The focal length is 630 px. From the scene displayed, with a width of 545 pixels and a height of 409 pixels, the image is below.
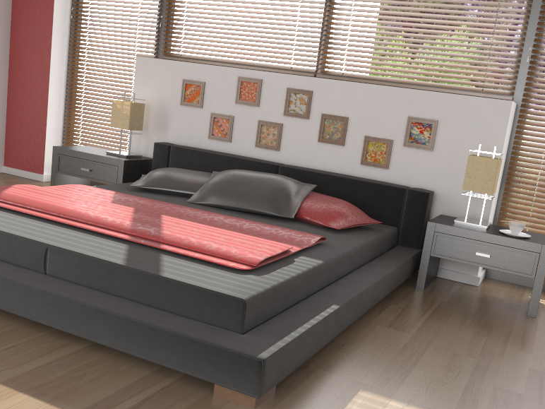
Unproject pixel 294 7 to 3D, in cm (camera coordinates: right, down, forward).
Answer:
(17, -150, 481)

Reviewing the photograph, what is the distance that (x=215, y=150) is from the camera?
15.9ft

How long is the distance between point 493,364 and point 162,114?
3.28 m

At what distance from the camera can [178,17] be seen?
5269mm

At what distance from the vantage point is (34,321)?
8.37 ft

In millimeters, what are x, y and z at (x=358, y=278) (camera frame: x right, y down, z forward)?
(432, 373, 3132)

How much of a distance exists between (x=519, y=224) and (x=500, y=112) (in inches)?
30.1

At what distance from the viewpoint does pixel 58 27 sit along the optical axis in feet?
18.4

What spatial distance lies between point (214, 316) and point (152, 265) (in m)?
0.37

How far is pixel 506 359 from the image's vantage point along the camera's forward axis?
280 cm

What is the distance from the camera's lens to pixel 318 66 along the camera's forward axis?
470cm

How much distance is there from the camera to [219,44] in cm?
507

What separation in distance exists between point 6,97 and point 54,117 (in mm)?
522

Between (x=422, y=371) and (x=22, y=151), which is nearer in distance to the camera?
(x=422, y=371)

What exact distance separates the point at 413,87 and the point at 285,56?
3.49ft

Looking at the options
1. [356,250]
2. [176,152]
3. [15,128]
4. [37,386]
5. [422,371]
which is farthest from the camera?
[15,128]

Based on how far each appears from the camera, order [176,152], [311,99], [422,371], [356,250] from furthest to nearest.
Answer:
[176,152]
[311,99]
[356,250]
[422,371]

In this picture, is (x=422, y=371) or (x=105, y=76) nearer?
(x=422, y=371)

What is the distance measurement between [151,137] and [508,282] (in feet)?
9.63

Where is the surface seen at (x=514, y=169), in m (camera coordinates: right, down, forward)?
(1.62, -0.23, 4.16)

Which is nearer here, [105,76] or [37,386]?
[37,386]

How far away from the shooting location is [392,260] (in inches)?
143

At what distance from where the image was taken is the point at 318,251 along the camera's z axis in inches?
121
